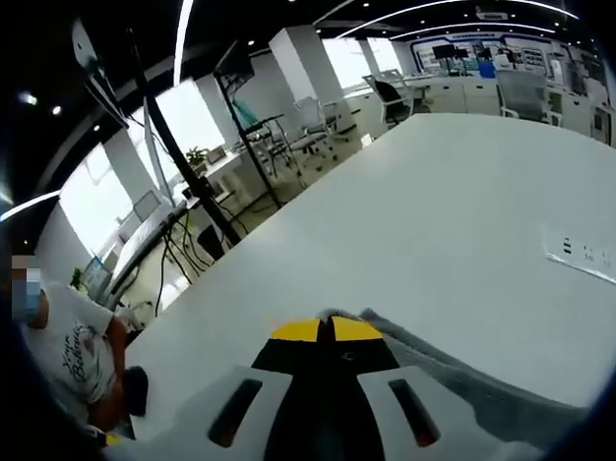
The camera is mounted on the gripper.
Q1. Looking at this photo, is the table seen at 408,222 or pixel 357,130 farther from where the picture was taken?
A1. Pixel 357,130 is the farther one.

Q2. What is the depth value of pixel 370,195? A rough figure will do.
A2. Looks like 343 millimetres.

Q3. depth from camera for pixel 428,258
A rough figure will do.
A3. 200 millimetres from the camera.

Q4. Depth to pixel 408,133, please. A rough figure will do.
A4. Its depth is about 509 millimetres.

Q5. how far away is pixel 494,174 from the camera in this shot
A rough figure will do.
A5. I'd say 236 millimetres.

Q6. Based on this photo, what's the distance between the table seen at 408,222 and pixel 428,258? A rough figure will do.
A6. Roughly 68 millimetres.

